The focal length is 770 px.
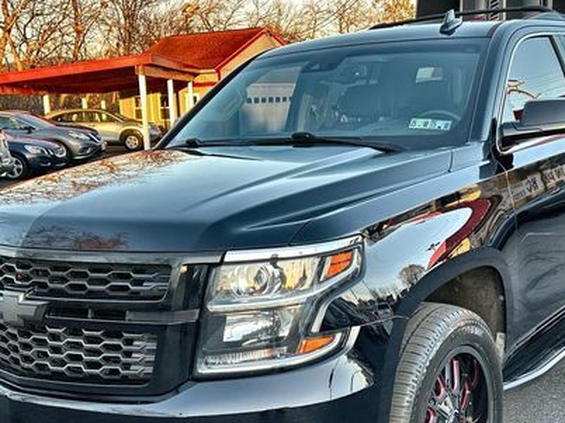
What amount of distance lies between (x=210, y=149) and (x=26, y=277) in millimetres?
1350

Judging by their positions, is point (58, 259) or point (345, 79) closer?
point (58, 259)

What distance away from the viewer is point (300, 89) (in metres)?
3.87

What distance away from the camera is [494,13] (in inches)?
163

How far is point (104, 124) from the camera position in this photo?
26.0 m

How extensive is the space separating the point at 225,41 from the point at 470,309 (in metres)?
29.4

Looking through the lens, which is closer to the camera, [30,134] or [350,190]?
[350,190]

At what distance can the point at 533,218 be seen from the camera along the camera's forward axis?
10.6 feet

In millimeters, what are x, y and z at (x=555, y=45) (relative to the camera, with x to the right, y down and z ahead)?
(1368, -828, 3910)

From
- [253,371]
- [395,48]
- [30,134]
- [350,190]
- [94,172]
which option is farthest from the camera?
[30,134]

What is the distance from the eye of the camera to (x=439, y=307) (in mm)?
2593

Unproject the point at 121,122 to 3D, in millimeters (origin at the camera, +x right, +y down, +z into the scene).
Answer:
(-5355, -2936, 26070)

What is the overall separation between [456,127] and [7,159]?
44.9ft

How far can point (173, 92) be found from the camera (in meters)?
26.8

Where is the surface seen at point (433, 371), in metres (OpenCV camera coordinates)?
(0.48, 0.51, 2.43)

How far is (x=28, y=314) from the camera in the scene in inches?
91.2

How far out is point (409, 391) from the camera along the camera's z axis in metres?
2.32

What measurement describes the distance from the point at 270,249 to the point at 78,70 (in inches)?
847

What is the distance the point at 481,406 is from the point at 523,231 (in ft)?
2.49

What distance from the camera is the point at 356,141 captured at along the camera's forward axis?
328 centimetres

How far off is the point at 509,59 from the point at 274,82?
3.97 ft

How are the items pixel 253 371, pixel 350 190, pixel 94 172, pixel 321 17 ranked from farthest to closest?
pixel 321 17
pixel 94 172
pixel 350 190
pixel 253 371
